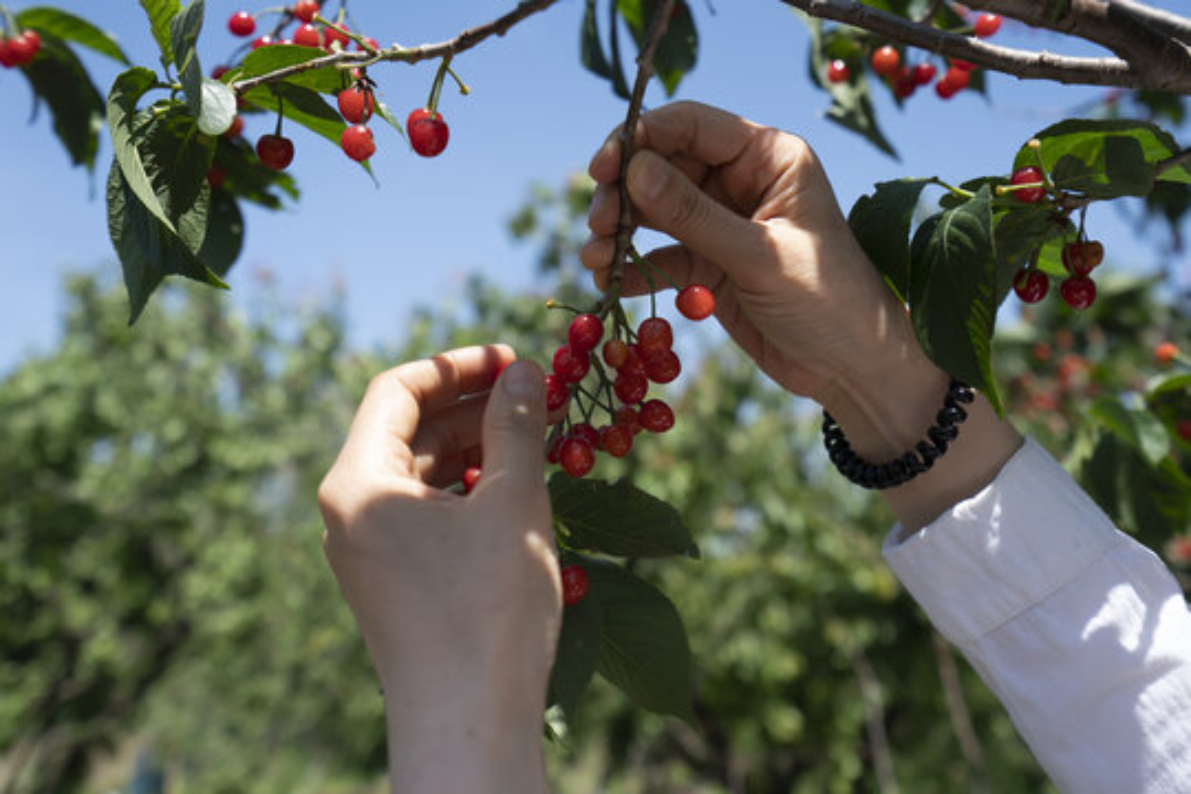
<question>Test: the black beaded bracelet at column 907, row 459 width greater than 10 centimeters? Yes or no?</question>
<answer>no</answer>
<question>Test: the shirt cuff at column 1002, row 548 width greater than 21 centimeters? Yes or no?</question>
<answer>no</answer>
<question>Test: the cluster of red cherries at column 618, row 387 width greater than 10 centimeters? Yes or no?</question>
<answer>no</answer>
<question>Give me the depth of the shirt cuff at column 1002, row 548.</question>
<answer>51.7 centimeters</answer>
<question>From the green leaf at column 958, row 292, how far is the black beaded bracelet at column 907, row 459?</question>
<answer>12.0 centimeters</answer>
